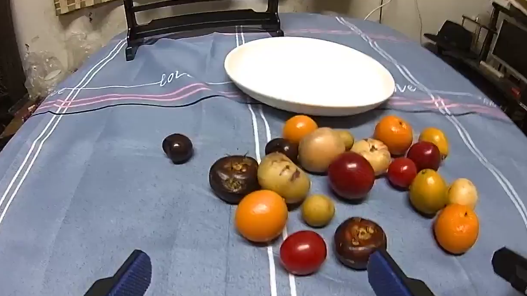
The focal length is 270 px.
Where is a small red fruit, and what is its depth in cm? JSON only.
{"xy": [350, 173], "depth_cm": 20.5}
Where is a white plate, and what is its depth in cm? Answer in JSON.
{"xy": [295, 74], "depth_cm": 39.2}
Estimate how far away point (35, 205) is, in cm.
20.9
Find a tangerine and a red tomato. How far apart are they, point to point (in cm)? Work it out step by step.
Tangerine: pixel (261, 210), depth ≈ 18.1 cm
Red tomato: pixel (302, 251), depth ≈ 16.7 cm
Difference across the image ≈ 3.7 cm
Depth difference = 18.1 - 16.7 = 1.4 cm
Distance = √(difference across the image² + depth difference²) = √(3.7² + 1.4²) = 4.0 cm
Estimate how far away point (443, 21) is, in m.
1.065
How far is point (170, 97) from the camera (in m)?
0.350
